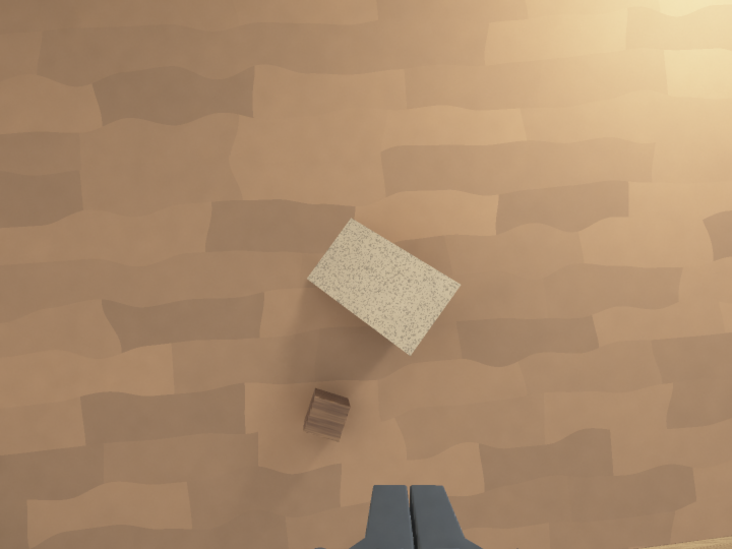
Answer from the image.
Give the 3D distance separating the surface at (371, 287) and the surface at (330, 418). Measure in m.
0.136
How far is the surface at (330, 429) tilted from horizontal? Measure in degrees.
0
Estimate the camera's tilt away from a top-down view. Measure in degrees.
6
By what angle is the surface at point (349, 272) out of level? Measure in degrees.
38
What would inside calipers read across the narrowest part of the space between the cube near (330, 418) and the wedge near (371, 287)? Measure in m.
0.077
